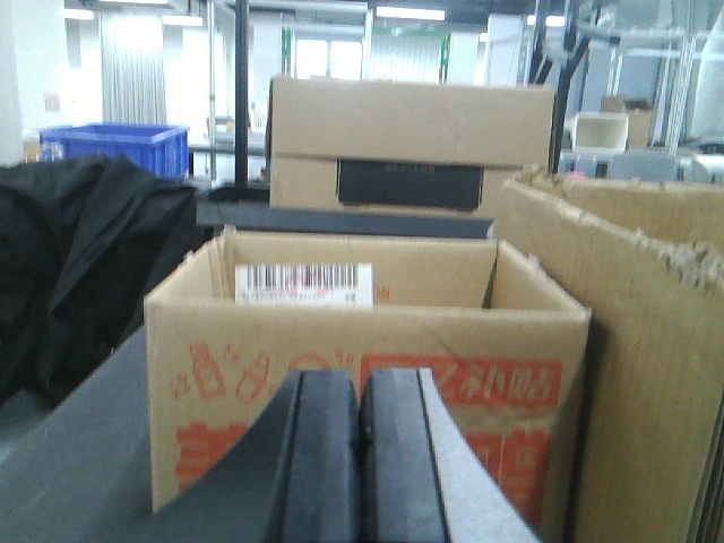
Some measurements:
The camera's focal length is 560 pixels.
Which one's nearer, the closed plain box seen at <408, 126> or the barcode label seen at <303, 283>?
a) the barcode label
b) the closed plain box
a
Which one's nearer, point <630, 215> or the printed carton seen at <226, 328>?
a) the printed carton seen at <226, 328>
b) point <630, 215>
a
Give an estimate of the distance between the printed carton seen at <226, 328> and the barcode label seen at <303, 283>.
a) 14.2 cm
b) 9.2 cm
a
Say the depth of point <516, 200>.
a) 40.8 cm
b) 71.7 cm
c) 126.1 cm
a
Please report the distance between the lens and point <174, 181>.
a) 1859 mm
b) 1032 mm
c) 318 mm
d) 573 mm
b
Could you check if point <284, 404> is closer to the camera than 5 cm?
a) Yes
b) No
b
